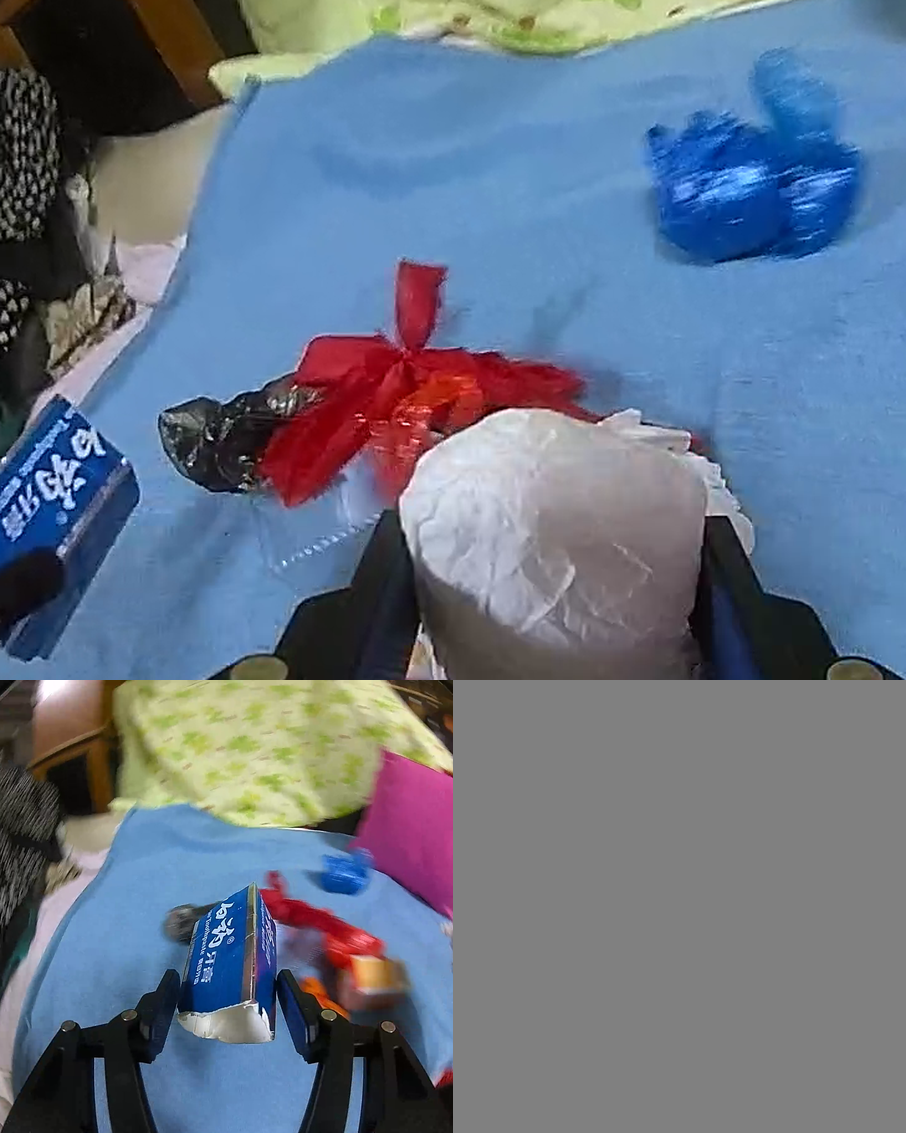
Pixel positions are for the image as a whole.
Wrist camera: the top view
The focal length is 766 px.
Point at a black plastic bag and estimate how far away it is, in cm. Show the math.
Location: (229, 434)
Endpoints: (235, 396), (257, 489)
Apparent size = √((257 - 235)² + (489 - 396)²) = 96 px
Physical size ≈ 5.0 cm
Depth = focal length × physical size / apparent size = 766 × 5.0 / 96 = 39.9 cm
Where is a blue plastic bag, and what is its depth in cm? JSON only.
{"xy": [749, 180], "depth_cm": 33.6}
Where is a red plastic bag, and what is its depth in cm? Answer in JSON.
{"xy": [408, 394], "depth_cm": 30.3}
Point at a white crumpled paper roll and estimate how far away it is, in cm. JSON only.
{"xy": [557, 610], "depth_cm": 9.8}
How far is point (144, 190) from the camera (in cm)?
83.3
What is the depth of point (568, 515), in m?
0.101
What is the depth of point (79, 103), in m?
1.048
